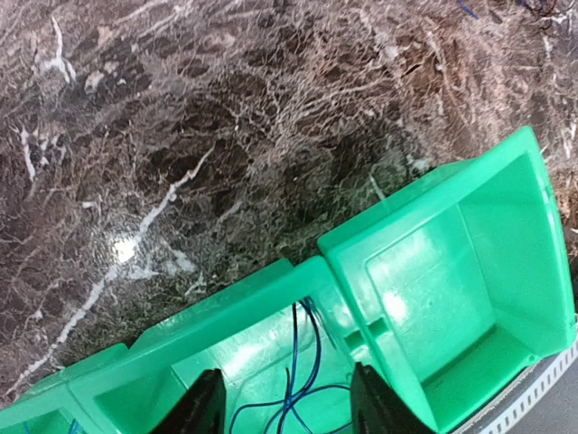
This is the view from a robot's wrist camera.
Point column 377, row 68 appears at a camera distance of 7 inches.
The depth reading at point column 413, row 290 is 7 inches.
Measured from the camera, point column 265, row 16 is 7 inches away.
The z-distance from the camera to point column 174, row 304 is 7 inches.
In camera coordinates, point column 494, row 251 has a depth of 7 inches.
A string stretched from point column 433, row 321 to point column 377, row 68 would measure 7 inches.
